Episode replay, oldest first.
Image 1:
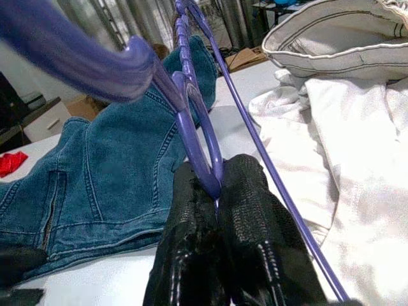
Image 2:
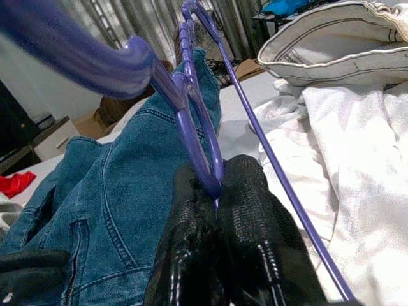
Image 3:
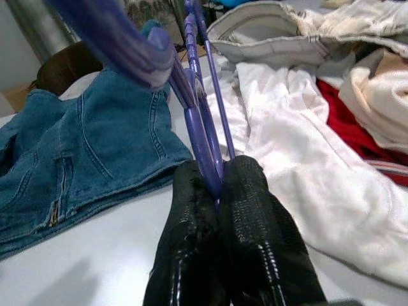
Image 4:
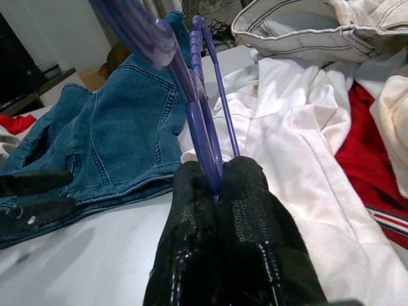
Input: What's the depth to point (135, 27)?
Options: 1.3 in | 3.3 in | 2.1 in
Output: 2.1 in
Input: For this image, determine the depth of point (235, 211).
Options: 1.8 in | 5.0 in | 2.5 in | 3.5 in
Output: 2.5 in
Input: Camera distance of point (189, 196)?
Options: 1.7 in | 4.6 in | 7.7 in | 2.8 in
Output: 2.8 in
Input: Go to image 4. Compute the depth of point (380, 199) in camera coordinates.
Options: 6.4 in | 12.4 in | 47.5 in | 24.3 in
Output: 6.4 in
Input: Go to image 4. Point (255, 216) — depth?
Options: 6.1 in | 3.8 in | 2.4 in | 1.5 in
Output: 2.4 in
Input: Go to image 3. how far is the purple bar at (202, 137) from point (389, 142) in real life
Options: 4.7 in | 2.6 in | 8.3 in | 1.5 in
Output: 8.3 in
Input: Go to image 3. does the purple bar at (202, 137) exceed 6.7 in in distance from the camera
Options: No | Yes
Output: No
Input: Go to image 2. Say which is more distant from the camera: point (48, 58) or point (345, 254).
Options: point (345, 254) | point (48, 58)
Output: point (345, 254)
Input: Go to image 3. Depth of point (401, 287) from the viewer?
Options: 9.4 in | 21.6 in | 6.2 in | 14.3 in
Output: 6.2 in
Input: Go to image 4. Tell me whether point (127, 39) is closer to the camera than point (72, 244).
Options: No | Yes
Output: Yes
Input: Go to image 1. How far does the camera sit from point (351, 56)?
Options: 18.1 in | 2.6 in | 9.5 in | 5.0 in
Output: 9.5 in
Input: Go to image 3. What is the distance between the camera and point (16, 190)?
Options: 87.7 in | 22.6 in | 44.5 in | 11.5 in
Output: 11.5 in
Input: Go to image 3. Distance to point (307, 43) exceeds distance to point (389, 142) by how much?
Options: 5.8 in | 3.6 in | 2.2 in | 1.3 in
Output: 3.6 in
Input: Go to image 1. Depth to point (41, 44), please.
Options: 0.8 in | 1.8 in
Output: 1.8 in
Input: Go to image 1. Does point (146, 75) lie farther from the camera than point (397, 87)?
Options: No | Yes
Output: No
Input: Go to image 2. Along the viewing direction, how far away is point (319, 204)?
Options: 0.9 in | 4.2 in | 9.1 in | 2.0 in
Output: 9.1 in
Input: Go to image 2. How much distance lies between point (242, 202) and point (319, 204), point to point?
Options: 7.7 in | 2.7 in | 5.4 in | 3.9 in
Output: 7.7 in
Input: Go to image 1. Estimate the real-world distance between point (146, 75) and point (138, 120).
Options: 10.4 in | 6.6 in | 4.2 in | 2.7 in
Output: 10.4 in
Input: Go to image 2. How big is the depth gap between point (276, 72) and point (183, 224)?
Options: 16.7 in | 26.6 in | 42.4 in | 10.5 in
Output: 10.5 in
